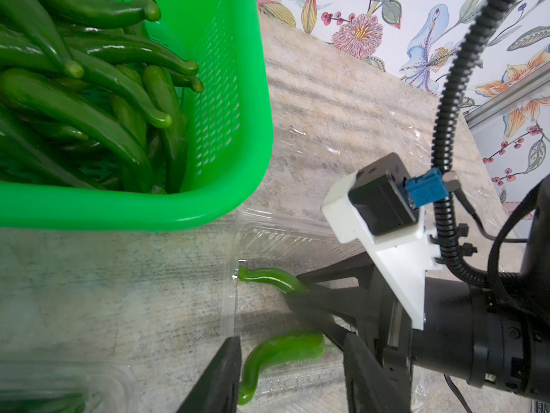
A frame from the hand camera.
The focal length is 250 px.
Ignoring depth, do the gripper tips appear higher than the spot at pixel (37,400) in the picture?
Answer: Yes
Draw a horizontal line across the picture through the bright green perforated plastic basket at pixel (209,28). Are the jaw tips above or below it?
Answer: Below
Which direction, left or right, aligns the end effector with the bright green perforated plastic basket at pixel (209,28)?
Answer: Left
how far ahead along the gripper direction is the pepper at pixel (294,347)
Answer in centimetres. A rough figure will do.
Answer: 6 cm
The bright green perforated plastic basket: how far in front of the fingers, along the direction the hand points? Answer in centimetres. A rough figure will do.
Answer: 21 cm
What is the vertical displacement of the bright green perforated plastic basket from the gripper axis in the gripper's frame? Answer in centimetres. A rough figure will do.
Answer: 12 cm up
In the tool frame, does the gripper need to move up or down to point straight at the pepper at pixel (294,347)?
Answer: Down
